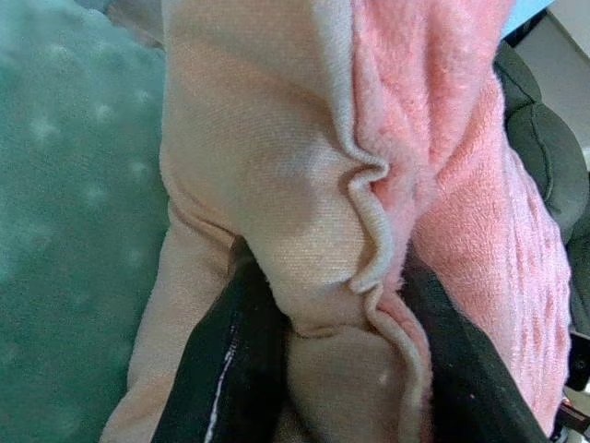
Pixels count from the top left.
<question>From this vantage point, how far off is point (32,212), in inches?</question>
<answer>Depth: 3.8 in.</answer>
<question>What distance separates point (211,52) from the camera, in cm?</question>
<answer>Looks like 6.5 cm.</answer>
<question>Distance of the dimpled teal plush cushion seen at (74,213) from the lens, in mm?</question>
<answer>103 mm from the camera.</answer>
